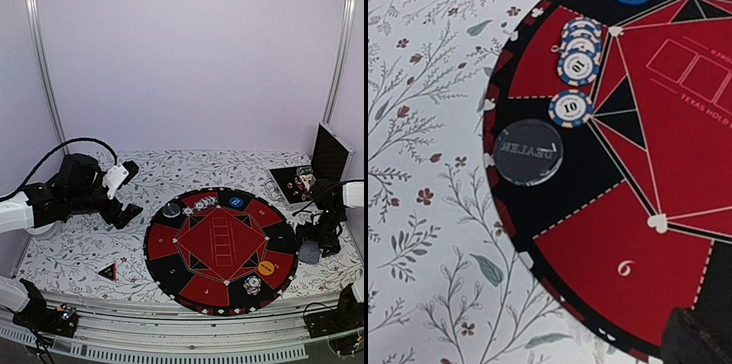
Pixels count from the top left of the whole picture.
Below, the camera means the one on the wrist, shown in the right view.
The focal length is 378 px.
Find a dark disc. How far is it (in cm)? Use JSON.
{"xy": [527, 152], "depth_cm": 31.9}
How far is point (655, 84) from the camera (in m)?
0.329
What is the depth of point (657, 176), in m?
0.288
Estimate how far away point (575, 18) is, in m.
0.381
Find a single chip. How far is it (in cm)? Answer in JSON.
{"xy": [571, 108], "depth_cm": 33.5}
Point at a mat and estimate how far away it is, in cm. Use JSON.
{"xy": [622, 258], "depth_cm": 26.5}
